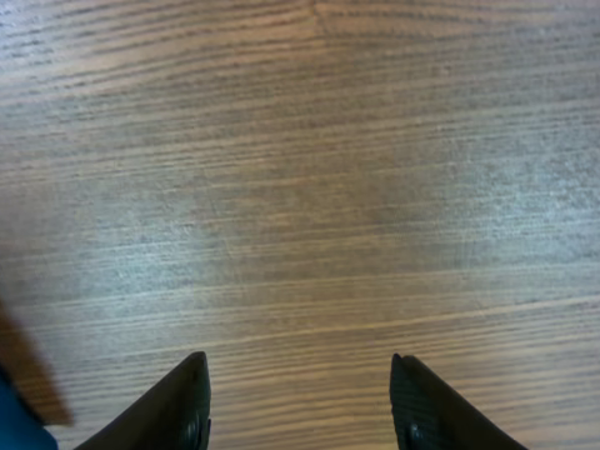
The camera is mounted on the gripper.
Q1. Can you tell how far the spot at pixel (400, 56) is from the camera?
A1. about 127 millimetres

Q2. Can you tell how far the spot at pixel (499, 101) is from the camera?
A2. about 135 millimetres

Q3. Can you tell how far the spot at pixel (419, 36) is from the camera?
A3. about 124 millimetres

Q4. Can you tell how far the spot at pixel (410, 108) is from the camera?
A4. about 136 millimetres

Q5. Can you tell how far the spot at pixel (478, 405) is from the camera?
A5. about 226 millimetres

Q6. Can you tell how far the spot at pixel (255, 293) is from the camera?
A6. about 178 millimetres

